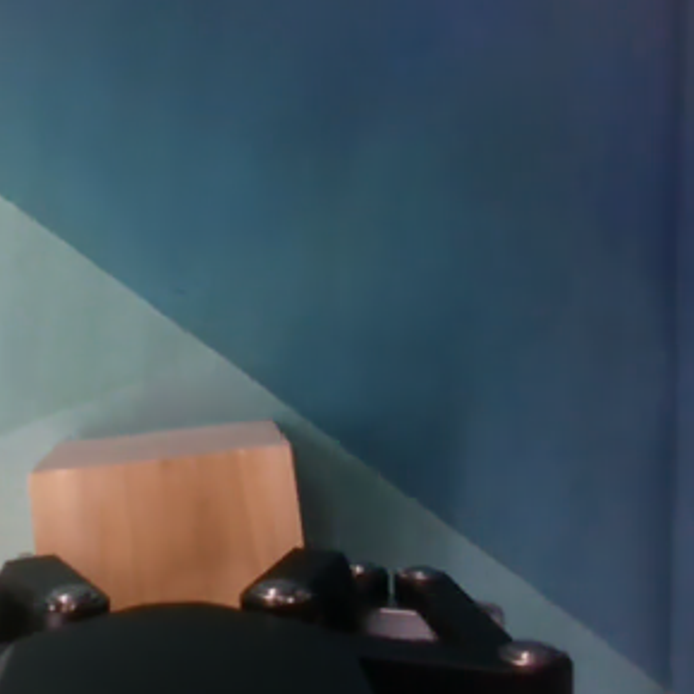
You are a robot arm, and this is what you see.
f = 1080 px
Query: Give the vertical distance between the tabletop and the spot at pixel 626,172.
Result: 0 millimetres
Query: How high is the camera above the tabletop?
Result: 296 millimetres
